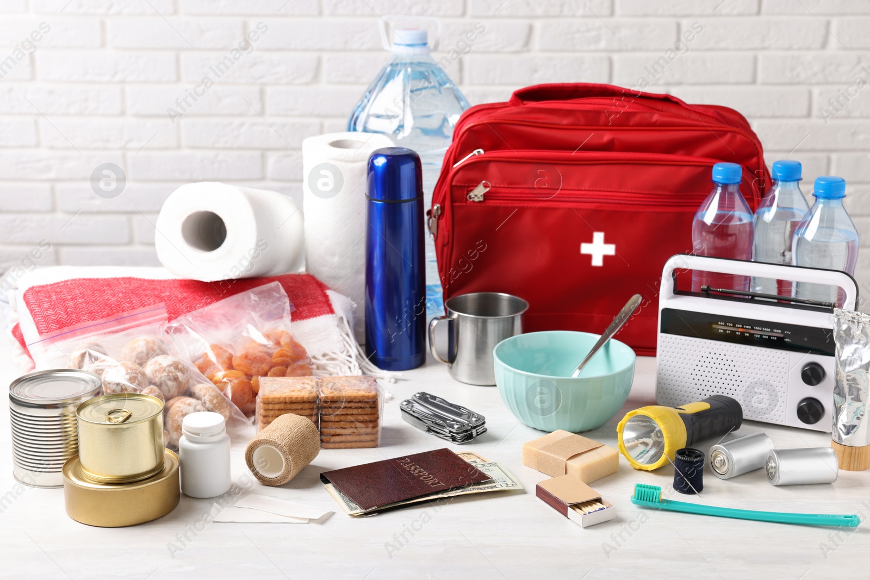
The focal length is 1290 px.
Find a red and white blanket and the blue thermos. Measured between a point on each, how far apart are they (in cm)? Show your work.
Red and white blanket: pixel (178, 297), depth ≈ 138.9 cm
Blue thermos: pixel (395, 262), depth ≈ 133.3 cm
Difference across the image ≈ 23.9 cm
Depth difference = 138.9 − 133.3 = 5.6 cm
Straight-line distance = √(difference across the image² + depth difference²) = √(23.9² + 5.6²) = 24.5 cm
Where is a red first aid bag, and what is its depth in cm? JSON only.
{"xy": [581, 198], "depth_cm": 134.2}
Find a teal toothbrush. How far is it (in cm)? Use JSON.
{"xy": [778, 517], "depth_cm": 106.9}
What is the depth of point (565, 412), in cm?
117.8
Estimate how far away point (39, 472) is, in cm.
111.2
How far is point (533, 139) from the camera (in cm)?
137.0
